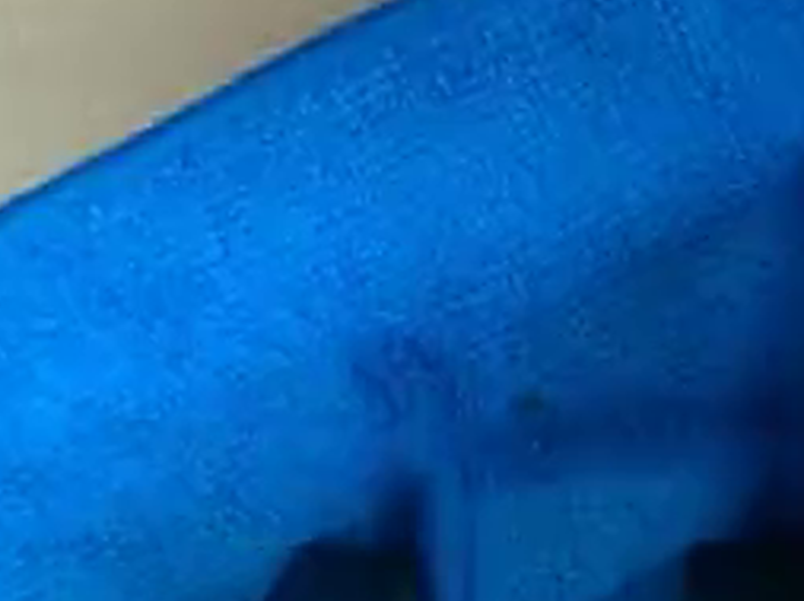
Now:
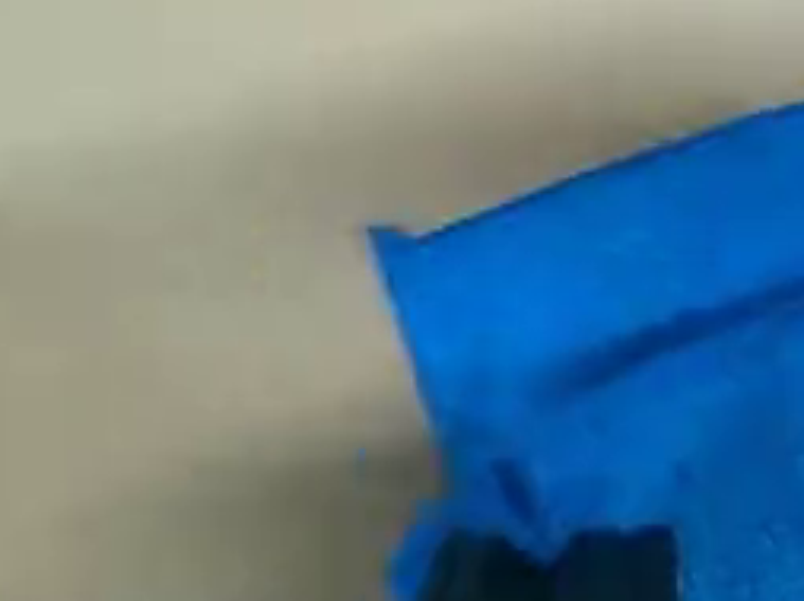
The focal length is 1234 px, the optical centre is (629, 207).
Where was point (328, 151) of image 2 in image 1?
out of view
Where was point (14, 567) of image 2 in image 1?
out of view
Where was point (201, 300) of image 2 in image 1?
out of view
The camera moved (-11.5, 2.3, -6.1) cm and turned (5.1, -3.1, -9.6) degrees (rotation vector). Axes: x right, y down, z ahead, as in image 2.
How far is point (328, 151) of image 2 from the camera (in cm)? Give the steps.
Same point in image 1: out of view, so can't triangulate
Depth ≈ 22.2 cm
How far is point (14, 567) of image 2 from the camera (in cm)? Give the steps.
Same point in image 1: out of view, so can't triangulate
Depth ≈ 24.1 cm
